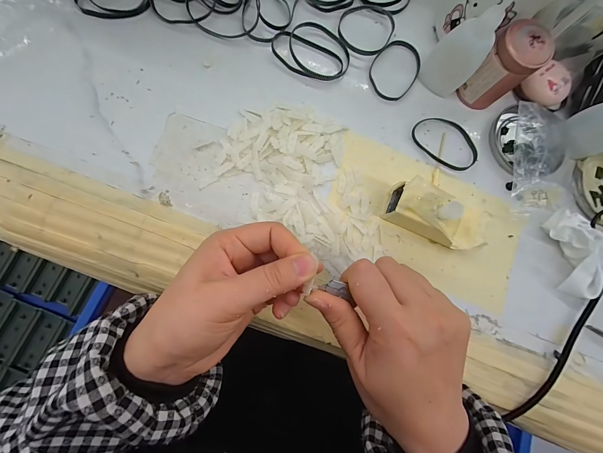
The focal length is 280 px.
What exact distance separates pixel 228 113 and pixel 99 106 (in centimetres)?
11.5

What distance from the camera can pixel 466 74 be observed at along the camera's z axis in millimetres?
262

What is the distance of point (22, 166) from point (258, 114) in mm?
204

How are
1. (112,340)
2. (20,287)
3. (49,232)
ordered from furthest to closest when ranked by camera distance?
1. (20,287)
2. (49,232)
3. (112,340)

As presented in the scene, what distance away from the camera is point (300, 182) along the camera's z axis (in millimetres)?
257

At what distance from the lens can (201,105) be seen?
10.24 inches

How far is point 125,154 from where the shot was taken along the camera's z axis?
246mm

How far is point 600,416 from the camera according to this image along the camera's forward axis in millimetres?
255

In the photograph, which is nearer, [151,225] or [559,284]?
[151,225]

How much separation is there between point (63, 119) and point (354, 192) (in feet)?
0.882

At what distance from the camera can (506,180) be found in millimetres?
276

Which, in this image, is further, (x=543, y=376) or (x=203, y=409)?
(x=543, y=376)

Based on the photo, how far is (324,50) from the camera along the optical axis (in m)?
0.278

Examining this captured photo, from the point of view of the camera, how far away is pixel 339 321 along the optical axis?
0.562 ft

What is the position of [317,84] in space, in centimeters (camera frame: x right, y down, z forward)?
(1.6, -14.3, 27.7)

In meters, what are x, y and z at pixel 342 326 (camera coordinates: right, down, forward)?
(0.026, 0.062, 0.172)

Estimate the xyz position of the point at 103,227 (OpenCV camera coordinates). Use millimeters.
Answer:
(-163, 0, 228)

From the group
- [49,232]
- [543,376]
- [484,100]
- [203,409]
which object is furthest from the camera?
[484,100]

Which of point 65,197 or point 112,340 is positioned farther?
point 65,197

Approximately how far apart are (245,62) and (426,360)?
11.43 inches

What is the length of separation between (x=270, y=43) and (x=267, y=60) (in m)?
0.018

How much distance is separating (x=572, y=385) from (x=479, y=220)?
181 mm

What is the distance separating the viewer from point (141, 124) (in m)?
0.252
